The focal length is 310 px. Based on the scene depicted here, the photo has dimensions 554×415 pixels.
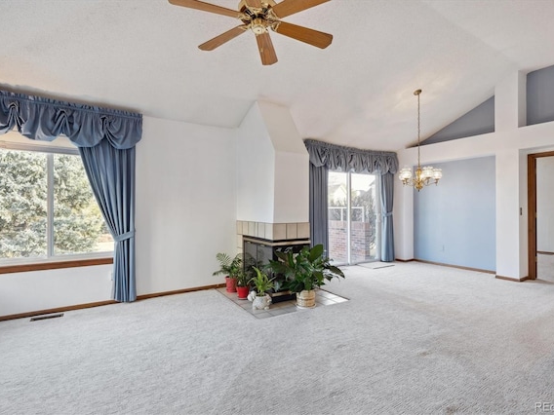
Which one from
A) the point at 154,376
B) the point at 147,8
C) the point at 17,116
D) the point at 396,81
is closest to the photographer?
the point at 154,376

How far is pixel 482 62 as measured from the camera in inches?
190

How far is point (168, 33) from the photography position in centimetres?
327

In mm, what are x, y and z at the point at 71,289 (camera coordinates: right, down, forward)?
(-2595, 1045, 4055)

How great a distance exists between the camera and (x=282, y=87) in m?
4.35

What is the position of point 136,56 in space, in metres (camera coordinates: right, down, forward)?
(-1.54, -1.65, 3.48)

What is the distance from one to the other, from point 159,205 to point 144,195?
0.24 metres

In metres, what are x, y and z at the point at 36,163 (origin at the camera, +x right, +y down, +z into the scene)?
(-2.99, -0.55, 4.00)

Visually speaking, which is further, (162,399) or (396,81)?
(396,81)

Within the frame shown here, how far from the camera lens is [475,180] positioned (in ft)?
19.8

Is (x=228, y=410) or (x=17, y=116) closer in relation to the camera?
(x=228, y=410)

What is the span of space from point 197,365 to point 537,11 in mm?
5398

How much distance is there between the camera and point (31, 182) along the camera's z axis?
156 inches

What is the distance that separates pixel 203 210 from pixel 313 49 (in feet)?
9.08

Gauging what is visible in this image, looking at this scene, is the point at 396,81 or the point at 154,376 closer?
the point at 154,376

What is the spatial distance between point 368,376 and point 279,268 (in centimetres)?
177

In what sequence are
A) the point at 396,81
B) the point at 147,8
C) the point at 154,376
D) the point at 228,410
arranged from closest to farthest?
1. the point at 228,410
2. the point at 154,376
3. the point at 147,8
4. the point at 396,81

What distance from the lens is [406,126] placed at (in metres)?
6.24

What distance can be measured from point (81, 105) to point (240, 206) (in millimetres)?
2482

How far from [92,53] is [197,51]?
1071 mm

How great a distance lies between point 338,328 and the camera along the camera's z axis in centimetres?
330

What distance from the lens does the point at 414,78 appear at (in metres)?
4.80

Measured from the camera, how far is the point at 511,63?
5.03 meters
